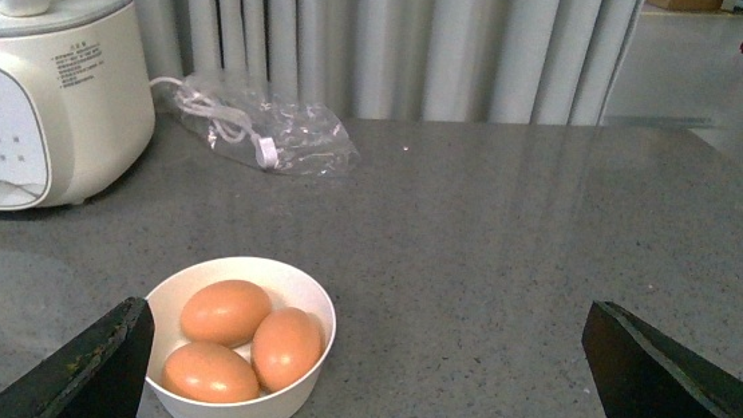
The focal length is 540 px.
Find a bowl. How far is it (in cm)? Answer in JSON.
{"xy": [289, 286], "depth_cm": 35.3}
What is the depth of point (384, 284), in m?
0.412
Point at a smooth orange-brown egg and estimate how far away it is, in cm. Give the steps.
Position in the image: (209, 373)
Endpoints: (163, 372), (253, 372)
Span in pixels = 253 − 163 = 90 px
Real span ≈ 4.9 cm
Depth = focal length × real span ÷ span in pixels = 540 × 4.9 ÷ 90 = 29.4 cm
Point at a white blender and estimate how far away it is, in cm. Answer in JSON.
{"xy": [18, 91], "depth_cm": 39.6}
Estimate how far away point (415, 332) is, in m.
0.366
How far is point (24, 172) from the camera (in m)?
0.431
